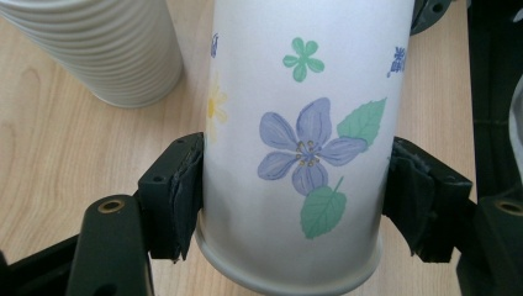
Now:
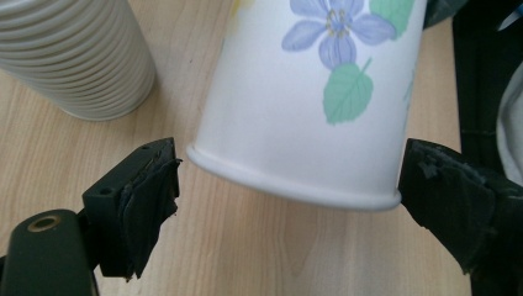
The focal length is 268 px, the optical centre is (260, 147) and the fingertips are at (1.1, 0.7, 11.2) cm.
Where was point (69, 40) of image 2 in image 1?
[108, 35]
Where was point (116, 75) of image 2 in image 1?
[148, 67]
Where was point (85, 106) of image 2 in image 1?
[118, 94]
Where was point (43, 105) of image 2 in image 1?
[80, 92]
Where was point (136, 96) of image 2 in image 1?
[165, 86]
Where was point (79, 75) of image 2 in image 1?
[114, 66]
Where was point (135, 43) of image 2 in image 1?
[167, 39]
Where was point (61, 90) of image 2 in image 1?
[96, 78]
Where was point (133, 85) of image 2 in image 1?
[163, 76]
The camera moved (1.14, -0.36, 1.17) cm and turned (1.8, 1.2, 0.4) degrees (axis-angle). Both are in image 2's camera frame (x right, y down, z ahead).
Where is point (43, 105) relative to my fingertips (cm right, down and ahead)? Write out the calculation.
Same point in image 1: (80, 92)
Lens distortion: small
With the camera's turn undone = (80, 92) rotated by (-1.8, -1.2, -0.4) degrees = (72, 101)
Shift in x = 72 - 43 = 29 px
Pixels from centre = 72 - 260 = -188 px
Depth = (focal length · move right - pixels from centre · move ahead) / shift = (268 · 1.14 - (-188) · 1.17) / 29 = (305.52 - (-219.96)) / 29 = 525.48 / 29 = 18.1 cm
Right of the camera ≈ -14.8 cm
Down from the camera ≈ -2.9 cm
Offset = (right, down, depth) - fingertips = (-14.8, -2.9, 18.1) - (1.1, 0.7, 11.2) = (-15.9, -3.6, 6.9) cm
Between the fingers? no
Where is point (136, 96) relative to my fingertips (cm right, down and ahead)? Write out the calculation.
Same point in image 1: (165, 86)
Lens distortion: small
With the camera's turn undone = (165, 86) rotated by (-1.8, -1.2, -0.4) degrees = (159, 95)
Shift in x = 159 - 136 = 23 px
Pixels from centre = 159 - 260 = -101 px
Depth = (focal length · move right - pixels from centre · move ahead) / shift = (268 · 1.14 - (-101) · 1.17) / 23 = (305.52 - (-118.17)) / 23 = 423.69 / 23 = 18.4 cm
Right of the camera = (x - centre x) · depth / focal length = (136 - 260) · 18.4 / 268 = -8.5 cm
Down from the camera = (y - centre y) · depth / focal length = (96 - 147) · 18.4 / 268 = -3.5 cm
Offset = (right, down, depth) - fingertips = (-8.5, -3.5, 18.4) - (1.1, 0.7, 11.2) = (-9.6, -4.2, 7.2) cm
Between the fingers? no
